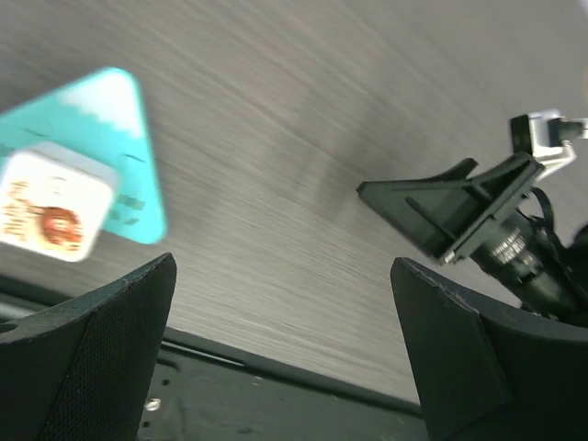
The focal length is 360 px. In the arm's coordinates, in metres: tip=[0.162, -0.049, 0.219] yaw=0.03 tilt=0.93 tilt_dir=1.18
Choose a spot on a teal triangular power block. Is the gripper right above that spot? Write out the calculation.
Teal triangular power block: pixel (93, 115)
Going straight down, the gripper lands at: (180, 231)
Gap right in the picture: about -0.068 m
Gap up in the picture: about 0.090 m
Picture right, in the arm's axes = (cos(yaw), sin(yaw)) = (cos(0.03), sin(0.03)) = (1.000, 0.030)
Picture up, in the arm's axes = (-sin(yaw), cos(yaw)) = (-0.030, 1.000)
Move = gap right * picture right + gap up * picture up = -0.068 * (1.000, 0.030) + 0.090 * (-0.030, 1.000) = (-0.071, 0.088) m
Goal = tip + move = (0.162, -0.049) + (-0.071, 0.088) = (0.091, 0.039) m
Distance to move = sqrt((-0.071)^2 + 0.088^2) = 0.113 m
Lined up (within 0.02 m)? 0.113 >= 0.02, so no
